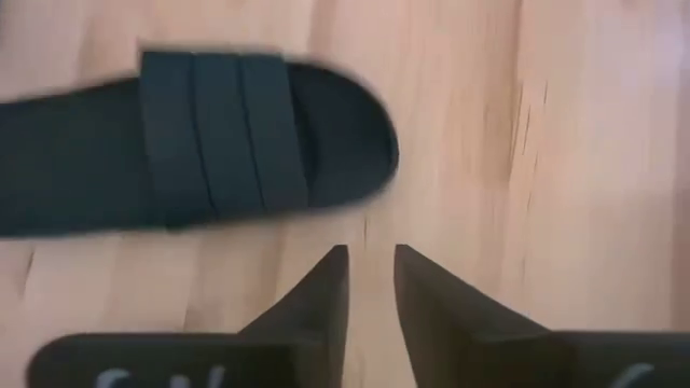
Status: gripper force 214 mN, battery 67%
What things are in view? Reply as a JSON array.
["slide sandal", "wooden surface", "gripper fingers"]
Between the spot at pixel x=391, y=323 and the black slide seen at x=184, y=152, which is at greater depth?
spot at pixel x=391, y=323
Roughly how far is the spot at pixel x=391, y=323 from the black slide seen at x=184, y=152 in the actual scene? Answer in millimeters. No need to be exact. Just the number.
149
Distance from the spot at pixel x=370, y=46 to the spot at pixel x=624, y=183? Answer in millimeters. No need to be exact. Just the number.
187
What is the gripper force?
The gripper force is 214 mN.
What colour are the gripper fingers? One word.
Black
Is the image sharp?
No, the image looks somewhat blurry.
